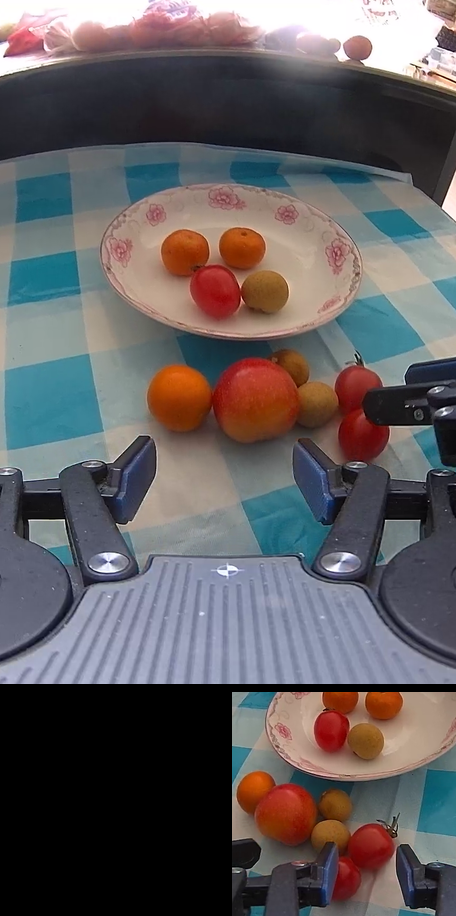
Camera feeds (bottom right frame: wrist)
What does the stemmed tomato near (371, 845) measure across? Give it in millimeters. Approximately 28mm.
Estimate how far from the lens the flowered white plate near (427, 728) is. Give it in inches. 9.9in.
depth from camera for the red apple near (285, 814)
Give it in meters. 0.189m or so.
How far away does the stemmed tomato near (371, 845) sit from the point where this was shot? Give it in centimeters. I'd say 18.1cm.
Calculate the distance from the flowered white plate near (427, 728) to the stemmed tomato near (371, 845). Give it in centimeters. I get 12.2cm.
